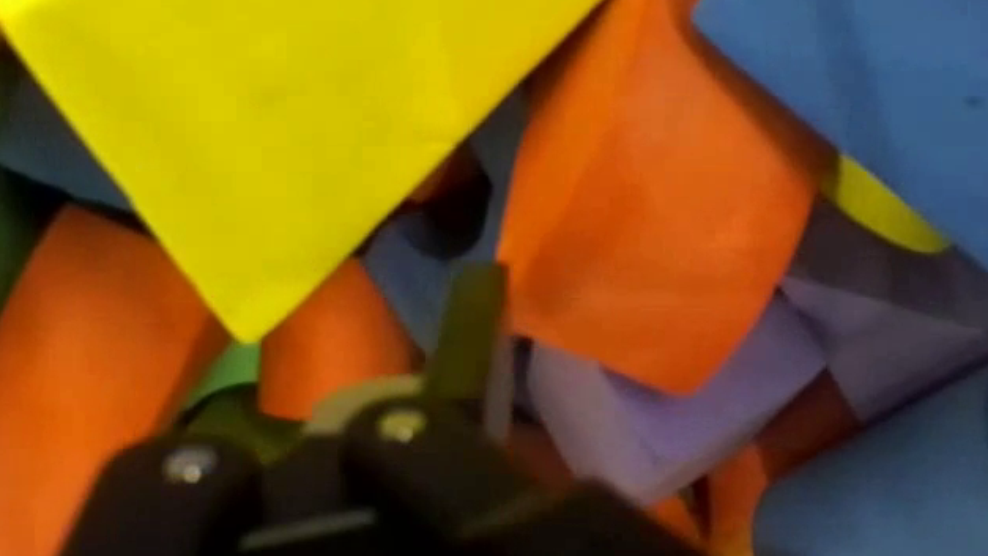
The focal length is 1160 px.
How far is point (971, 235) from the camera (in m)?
0.162
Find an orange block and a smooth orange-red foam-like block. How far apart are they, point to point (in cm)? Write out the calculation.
Orange block: pixel (667, 163), depth ≈ 16.7 cm
Smooth orange-red foam-like block: pixel (106, 336), depth ≈ 22.3 cm
Difference in the image plane ≈ 11.1 cm
Depth difference = 22.3 − 16.7 = 5.6 cm
Distance = √(difference in the image plane² + depth difference²) = √(11.1² + 5.6²) = 12.4 cm
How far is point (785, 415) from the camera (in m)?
0.236
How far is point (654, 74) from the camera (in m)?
0.165
